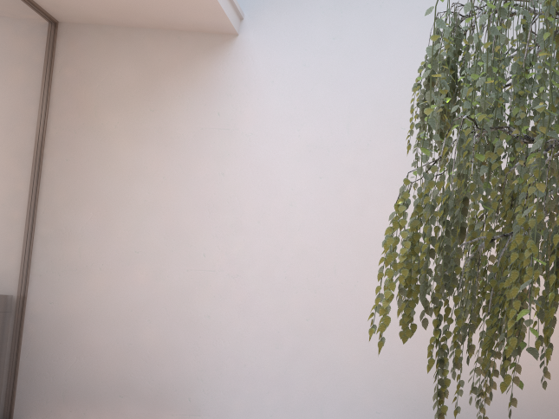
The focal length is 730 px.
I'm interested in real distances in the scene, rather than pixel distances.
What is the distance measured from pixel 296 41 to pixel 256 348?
1909 millimetres

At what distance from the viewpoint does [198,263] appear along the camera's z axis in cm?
463

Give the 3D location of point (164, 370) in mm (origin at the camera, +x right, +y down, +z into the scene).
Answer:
(-670, 983, 4571)

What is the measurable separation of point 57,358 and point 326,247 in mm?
1735

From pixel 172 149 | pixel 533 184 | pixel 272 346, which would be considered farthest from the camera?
pixel 172 149

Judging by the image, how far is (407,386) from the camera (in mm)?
4293

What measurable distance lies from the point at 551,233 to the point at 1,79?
3.71 m

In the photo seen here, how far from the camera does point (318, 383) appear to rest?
173 inches

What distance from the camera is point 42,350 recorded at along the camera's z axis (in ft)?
15.5

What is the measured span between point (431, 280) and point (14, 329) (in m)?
3.68

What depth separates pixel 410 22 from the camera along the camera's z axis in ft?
15.2

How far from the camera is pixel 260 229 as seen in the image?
15.1ft

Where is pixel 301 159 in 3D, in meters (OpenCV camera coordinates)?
(0.13, -0.30, 4.61)

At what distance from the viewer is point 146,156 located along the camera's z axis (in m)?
4.79

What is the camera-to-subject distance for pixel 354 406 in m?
4.33

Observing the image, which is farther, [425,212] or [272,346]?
[272,346]

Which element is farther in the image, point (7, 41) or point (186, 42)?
point (186, 42)

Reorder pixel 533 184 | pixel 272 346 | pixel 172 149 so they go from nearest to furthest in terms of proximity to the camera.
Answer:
1. pixel 533 184
2. pixel 272 346
3. pixel 172 149

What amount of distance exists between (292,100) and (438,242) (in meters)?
3.20

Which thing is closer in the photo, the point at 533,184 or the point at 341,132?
the point at 533,184

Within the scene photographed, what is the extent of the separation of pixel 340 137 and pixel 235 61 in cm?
81

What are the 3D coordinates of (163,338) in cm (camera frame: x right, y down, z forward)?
(-68, 79, 460)

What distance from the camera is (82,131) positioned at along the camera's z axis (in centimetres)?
488
